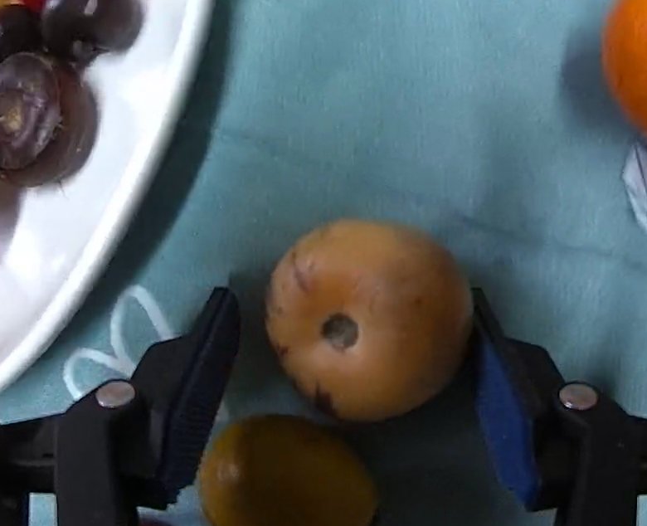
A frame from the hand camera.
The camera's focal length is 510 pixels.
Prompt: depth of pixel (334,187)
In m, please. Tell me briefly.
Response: In this image, the depth of pixel (334,187) is roughly 0.131 m.

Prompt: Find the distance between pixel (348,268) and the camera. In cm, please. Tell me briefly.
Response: Seen from the camera, pixel (348,268) lies at a depth of 10.0 cm.

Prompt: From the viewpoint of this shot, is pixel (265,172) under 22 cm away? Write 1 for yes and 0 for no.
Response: 1

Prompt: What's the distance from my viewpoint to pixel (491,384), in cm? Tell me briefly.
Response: The camera is separated from pixel (491,384) by 9.4 cm.

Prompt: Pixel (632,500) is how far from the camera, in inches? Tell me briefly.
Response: Pixel (632,500) lies at roughly 2.1 in from the camera.

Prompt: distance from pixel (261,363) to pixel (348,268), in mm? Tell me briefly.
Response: Measured in 3D, the distance from pixel (261,363) to pixel (348,268) is 44 mm.

